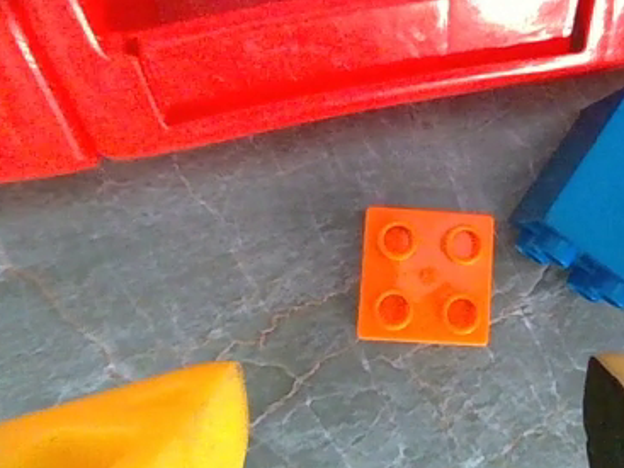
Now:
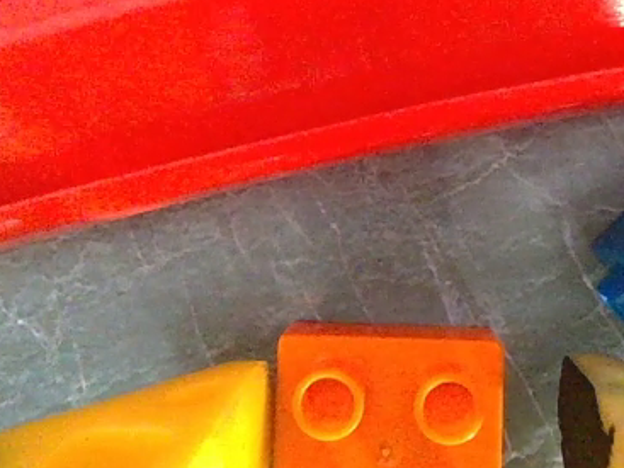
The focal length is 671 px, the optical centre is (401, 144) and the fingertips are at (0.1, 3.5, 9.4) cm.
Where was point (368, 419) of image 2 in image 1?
[419, 249]
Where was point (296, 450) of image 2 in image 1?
[379, 265]
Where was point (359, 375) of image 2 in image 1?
[414, 225]
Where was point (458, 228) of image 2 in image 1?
[467, 157]
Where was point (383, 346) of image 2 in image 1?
[428, 214]
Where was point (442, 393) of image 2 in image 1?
[461, 236]
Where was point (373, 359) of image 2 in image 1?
[422, 219]
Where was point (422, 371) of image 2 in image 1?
[450, 225]
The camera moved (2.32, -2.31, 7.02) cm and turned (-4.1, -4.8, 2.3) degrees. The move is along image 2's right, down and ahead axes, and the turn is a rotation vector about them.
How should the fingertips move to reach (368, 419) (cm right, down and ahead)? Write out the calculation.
In image 1: (419, 249)
Lens distortion: small
Without the rotation = (419, 249) rotated by (4.1, 4.8, -2.3) degrees = (478, 199)
Disparity in y = 199 - 419 = -220 px
Pixels from centre = 199 - 144 = 55 px
Depth = (focal length * move down - pixels from centre * move ahead) / disparity = (671 * (-2.31) - 55 * 7.02) / (-220) = (-1550.01 - 386.1) / (-220) = -1936.11 / (-220) = 8.8 cm
Right of the camera = (x - centre x) * depth / focal length = (368 - 401) * 8.8 / 671 = -0.4 cm
Down from the camera = (y - centre y) * depth / focal length = (419 - 144) * 8.8 / 671 = 3.6 cm
From the fingertips = (right, down, depth) - fingertips = (-0.4, 3.6, 8.8) - (0.1, 3.5, 9.4) = (-0.5, 0.1, -0.6) cm
Between the fingers? yes
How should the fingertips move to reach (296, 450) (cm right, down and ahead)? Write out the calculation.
In image 1: (379, 265)
Lens distortion: small
Without the rotation = (379, 265) rotated by (4.1, 4.8, -2.3) degrees = (439, 216)
Disparity in y = 216 - 450 = -234 px
Pixels from centre = 216 - 144 = 72 px
Depth = (focal length * move down - pixels from centre * move ahead) / disparity = (671 * (-2.31) - 72 * 7.02) / (-234) = (-1550.01 - 505.44) / (-234) = -2055.45 / (-234) = 8.8 cm
Right of the camera = (x - centre x) * depth / focal length = (296 - 401) * 8.8 / 671 = -1.4 cm
Down from the camera = (y - centre y) * depth / focal length = (450 - 144) * 8.8 / 671 = 4.0 cm
From the fingertips = (right, down, depth) - fingertips = (-1.4, 4.0, 8.8) - (0.1, 3.5, 9.4) = (-1.5, 0.5, -0.6) cm
Between the fingers? yes
